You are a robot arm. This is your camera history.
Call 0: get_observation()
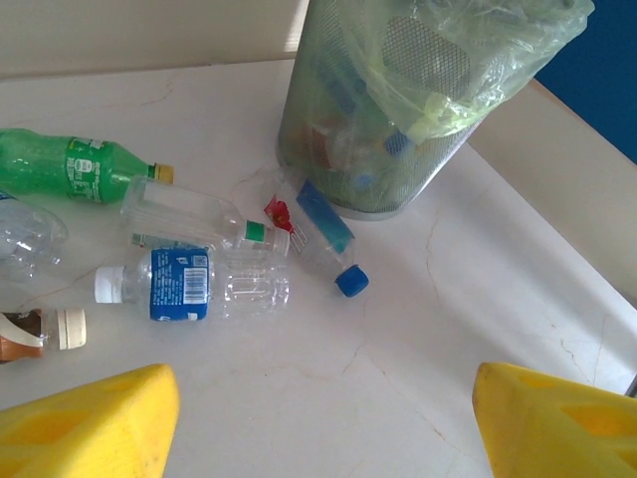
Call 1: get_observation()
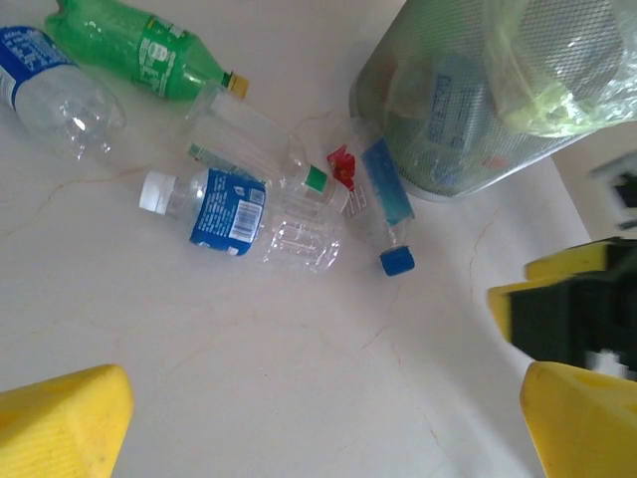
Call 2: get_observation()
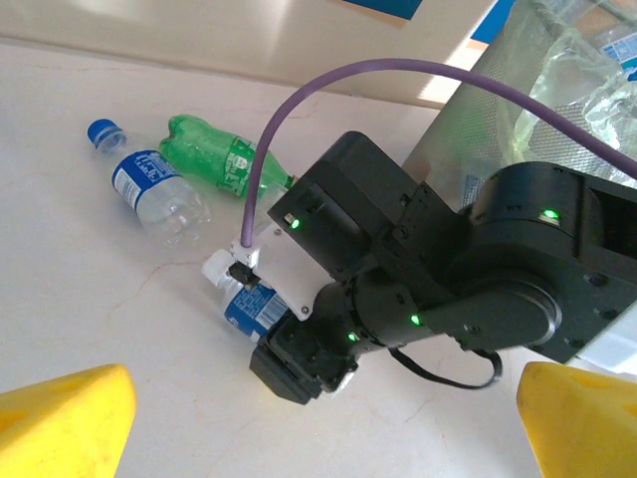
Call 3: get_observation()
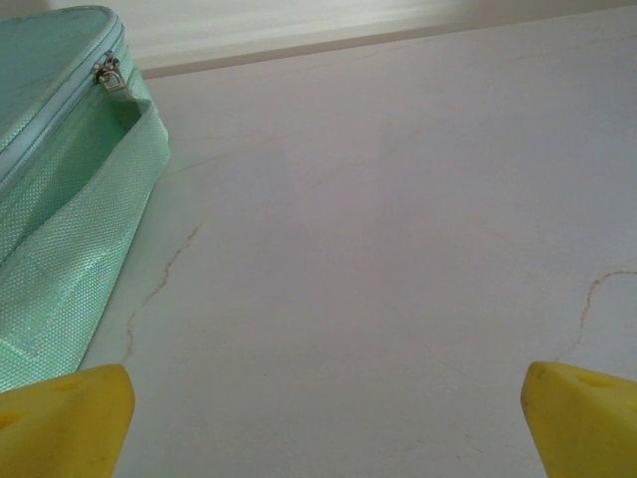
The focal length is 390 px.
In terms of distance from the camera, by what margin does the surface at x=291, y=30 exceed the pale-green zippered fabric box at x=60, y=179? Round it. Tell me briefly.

0.23m behind.

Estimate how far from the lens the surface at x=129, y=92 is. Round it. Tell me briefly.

Roughly 0.24m.

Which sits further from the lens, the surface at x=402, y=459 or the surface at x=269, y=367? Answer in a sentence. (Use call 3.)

That's the surface at x=269, y=367.

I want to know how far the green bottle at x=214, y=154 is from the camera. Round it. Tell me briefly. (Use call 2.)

0.41m, roughly.

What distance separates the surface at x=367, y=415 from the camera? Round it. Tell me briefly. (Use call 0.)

Roughly 0.37m.

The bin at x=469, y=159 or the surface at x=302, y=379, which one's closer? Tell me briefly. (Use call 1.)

The surface at x=302, y=379, by the look of it.

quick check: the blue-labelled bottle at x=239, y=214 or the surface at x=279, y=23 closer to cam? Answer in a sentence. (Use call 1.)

It looks like the blue-labelled bottle at x=239, y=214 is nearer.

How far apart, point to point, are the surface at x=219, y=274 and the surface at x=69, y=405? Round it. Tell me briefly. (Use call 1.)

Looks like 0.26m.

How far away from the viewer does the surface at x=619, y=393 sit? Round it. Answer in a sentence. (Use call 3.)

It's about 0.07m away.

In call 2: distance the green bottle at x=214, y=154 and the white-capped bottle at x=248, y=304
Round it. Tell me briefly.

approx 0.16m

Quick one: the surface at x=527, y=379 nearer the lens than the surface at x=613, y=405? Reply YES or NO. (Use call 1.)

NO

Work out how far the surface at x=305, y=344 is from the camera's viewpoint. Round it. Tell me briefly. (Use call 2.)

Estimated at 0.28m.

